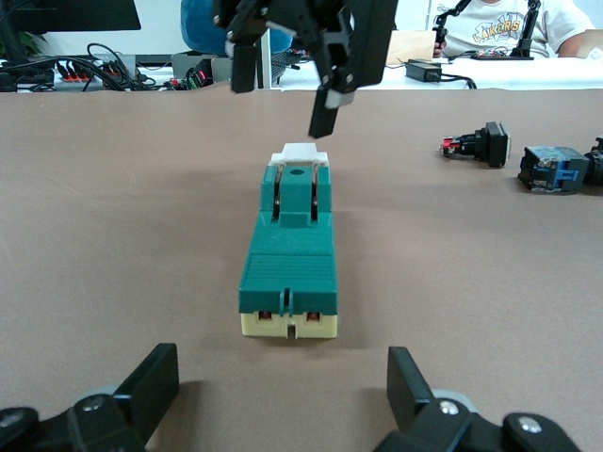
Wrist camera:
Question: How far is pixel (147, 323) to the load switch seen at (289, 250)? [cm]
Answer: 7.8 cm

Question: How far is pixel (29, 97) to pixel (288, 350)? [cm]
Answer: 76.6 cm

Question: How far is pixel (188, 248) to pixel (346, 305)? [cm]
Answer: 11.0 cm

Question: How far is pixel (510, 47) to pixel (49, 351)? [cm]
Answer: 176.9 cm

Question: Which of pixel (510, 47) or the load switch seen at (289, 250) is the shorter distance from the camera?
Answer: the load switch seen at (289, 250)

